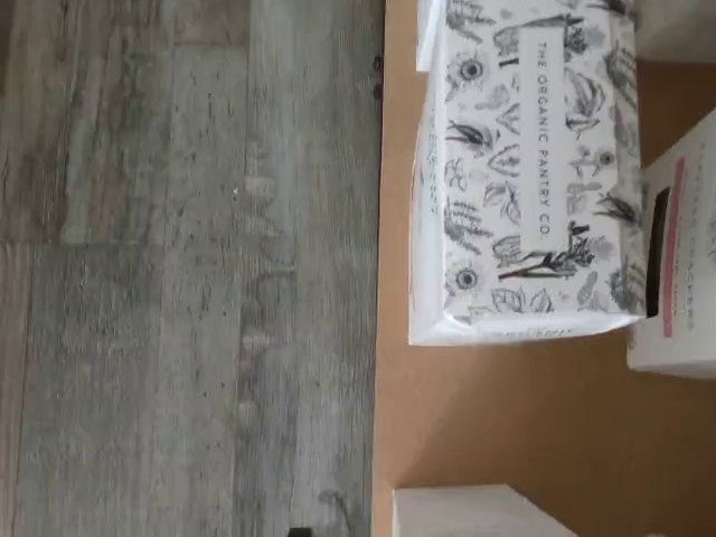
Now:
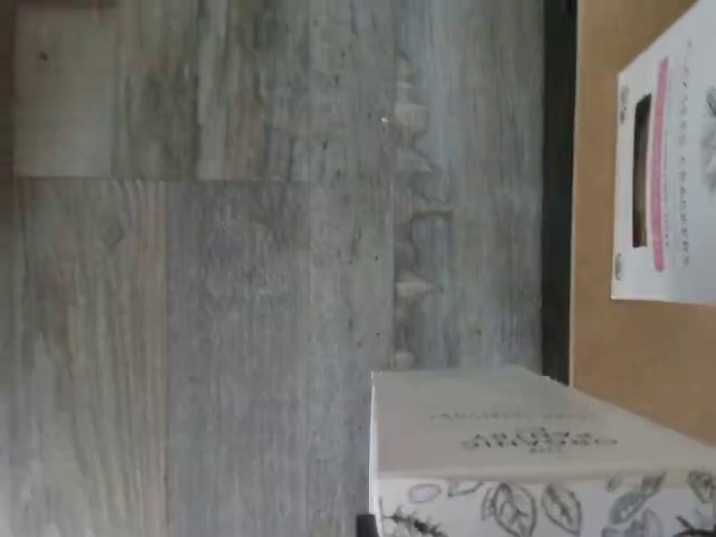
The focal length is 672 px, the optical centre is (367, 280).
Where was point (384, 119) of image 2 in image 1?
[235, 190]
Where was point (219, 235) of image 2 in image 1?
[78, 293]
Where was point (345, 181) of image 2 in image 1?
[197, 244]
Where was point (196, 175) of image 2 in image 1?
[60, 239]
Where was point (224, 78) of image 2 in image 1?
[92, 155]
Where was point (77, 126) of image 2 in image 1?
out of view
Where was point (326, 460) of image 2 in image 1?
[167, 508]
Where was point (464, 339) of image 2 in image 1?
[305, 389]
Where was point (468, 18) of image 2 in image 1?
[311, 106]
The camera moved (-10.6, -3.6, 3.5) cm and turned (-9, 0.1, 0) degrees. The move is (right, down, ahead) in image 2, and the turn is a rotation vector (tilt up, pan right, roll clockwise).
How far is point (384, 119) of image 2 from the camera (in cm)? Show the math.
Match in image 1: (235, 190)
Lens distortion: small
With the camera's turn undone = (235, 190) rotated by (9, -0.1, 0) degrees = (229, 79)
Parallax in x = 229 - 384 = -155 px
Pixels from centre = 229 - 367 = -138 px
Depth = (focal length * move right - pixels from centre * move ahead) / parallax = (672 * (-10.6) - (-138) * 3.5) / (-155) = (-7123.2 - (-483)) / (-155) = -6640.2 / (-155) = 42.8 cm
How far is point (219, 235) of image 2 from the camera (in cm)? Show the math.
Match in image 1: (78, 293)
Lens distortion: small
With the camera's turn undone = (78, 293) rotated by (9, -0.1, 0) degrees = (74, 187)
Parallax in x = 74 - 219 = -145 px
Pixels from centre = 74 - 367 = -293 px
Depth = (focal length * move right - pixels from centre * move ahead) / parallax = (672 * (-10.6) - (-293) * 3.5) / (-145) = (-7123.2 - (-1025.5)) / (-145) = -6097.7 / (-145) = 42.1 cm
